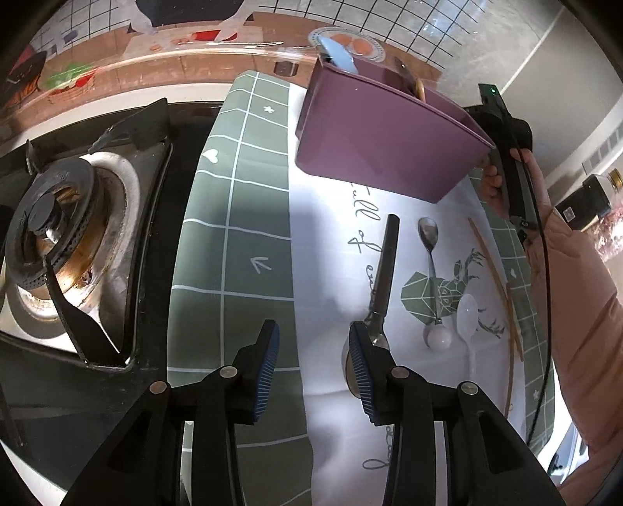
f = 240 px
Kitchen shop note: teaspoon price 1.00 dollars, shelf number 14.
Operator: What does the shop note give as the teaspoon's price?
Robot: 1.00 dollars
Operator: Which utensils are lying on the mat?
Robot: Spoons, including a white one, and chopsticks
Operator: In the actual world, pixel (403,337) is how far from the black-handled spoon at (385,268)?
Robot: About 5.9 cm.
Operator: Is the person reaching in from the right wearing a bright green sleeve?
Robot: No, the sleeve is pink
Operator: camera to the green-and-white mat at (253,233) distance pls
Robot: About 16.7 cm.
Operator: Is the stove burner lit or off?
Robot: The burner looks off, with no flame showing.
Operator: How far would I have to move to get from the white spoon at (465,315) to the green-and-white mat at (253,233) in a straight line?
Robot: About 21.3 cm.
Operator: Compute the depth of the black-handled spoon at (385,268) in camera coordinates.
Robot: About 19.5 cm.
